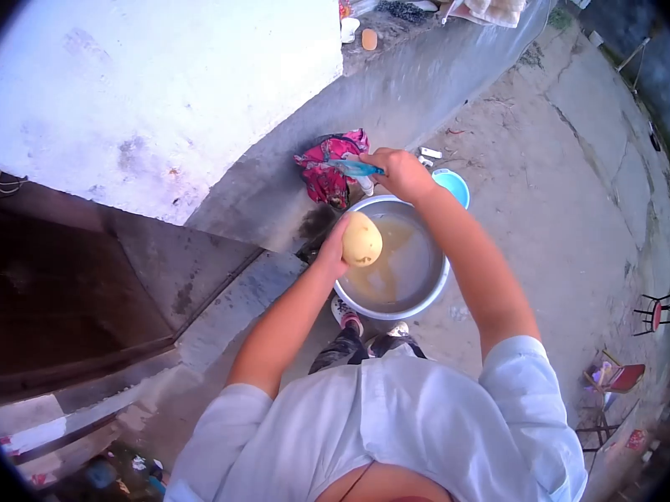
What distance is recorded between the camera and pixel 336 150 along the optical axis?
1.406ft

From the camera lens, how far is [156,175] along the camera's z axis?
0.880ft

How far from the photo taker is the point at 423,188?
34.6 cm

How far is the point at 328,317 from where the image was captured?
131.9 centimetres

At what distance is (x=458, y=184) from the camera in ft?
3.989

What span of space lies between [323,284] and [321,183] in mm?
214

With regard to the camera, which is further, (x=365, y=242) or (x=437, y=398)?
(x=365, y=242)

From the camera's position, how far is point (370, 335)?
131.7 cm

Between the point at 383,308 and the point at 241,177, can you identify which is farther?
the point at 383,308

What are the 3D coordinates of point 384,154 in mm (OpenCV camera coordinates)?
(75, -146, 365)

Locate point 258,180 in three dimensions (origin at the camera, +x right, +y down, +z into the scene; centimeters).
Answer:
(-15.5, -14.4, 49.4)

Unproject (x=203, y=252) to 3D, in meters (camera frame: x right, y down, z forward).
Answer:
(-0.774, 0.015, 1.371)

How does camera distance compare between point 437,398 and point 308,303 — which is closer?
point 437,398

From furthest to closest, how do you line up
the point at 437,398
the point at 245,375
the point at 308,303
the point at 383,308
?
the point at 383,308, the point at 308,303, the point at 245,375, the point at 437,398

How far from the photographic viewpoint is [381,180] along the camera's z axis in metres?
0.389

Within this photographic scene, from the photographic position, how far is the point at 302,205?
0.800 metres

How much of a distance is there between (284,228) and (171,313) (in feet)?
3.630

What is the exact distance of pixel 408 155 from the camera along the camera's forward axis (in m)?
0.354

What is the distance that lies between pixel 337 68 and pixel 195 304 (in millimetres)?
1453

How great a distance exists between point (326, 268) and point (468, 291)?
247 mm

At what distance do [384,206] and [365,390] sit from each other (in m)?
0.687

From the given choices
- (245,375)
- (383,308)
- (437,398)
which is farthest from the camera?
(383,308)

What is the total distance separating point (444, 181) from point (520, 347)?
3.862ft
